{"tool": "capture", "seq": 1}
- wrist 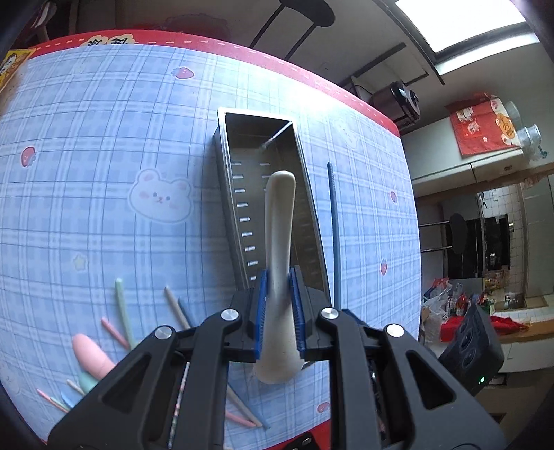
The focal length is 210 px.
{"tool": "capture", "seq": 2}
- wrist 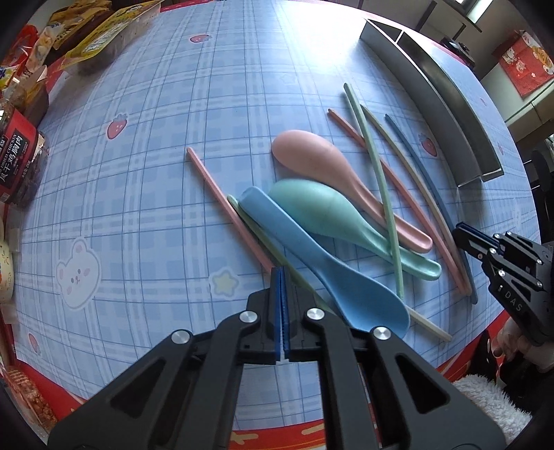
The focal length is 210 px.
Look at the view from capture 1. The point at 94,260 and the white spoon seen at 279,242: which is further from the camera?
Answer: The point at 94,260.
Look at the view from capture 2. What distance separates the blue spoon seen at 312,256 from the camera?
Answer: Roughly 12.5 centimeters.
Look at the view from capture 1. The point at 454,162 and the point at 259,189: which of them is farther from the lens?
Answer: The point at 454,162.
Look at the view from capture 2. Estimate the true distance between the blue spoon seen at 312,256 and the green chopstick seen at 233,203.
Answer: Roughly 6.2 centimeters.
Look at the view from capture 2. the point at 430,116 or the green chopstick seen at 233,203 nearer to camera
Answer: The green chopstick seen at 233,203.
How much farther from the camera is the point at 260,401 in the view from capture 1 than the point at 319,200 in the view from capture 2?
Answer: 7.6 centimeters.
